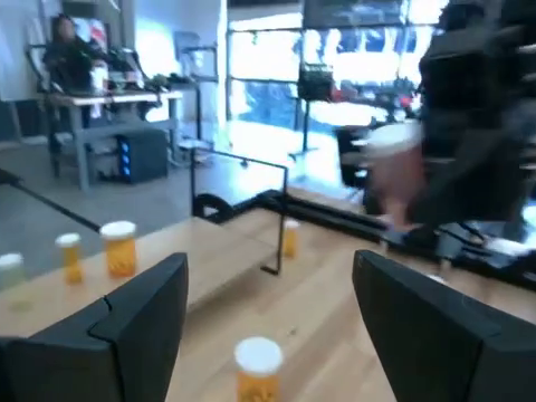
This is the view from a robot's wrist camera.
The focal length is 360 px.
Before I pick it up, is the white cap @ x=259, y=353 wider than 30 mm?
Yes

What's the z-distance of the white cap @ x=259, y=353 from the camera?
341 mm

